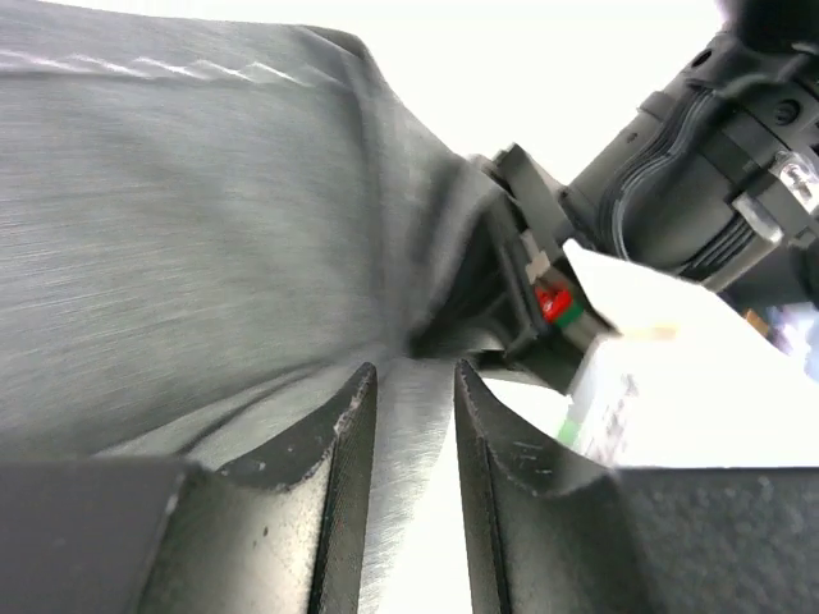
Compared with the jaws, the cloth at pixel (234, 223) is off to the left.
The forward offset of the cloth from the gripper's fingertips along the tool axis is 0.082m.
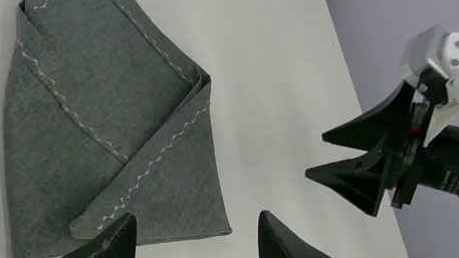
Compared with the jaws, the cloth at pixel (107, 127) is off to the left.
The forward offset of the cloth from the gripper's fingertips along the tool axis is 0.211m.
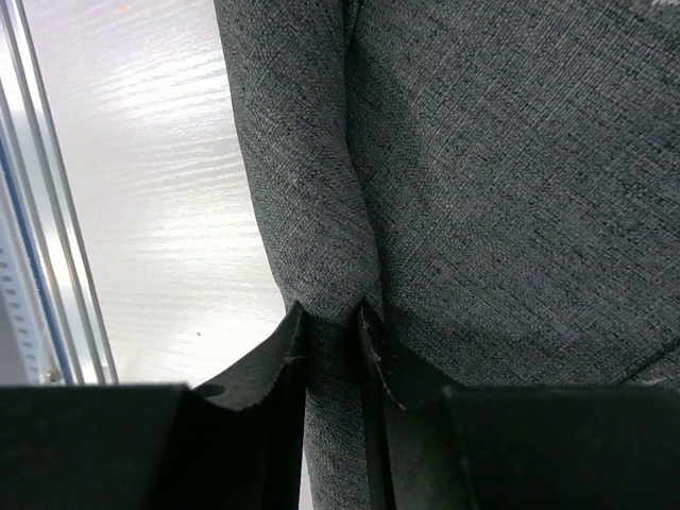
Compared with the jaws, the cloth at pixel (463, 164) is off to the right.
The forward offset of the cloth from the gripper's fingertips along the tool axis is 0.021m.
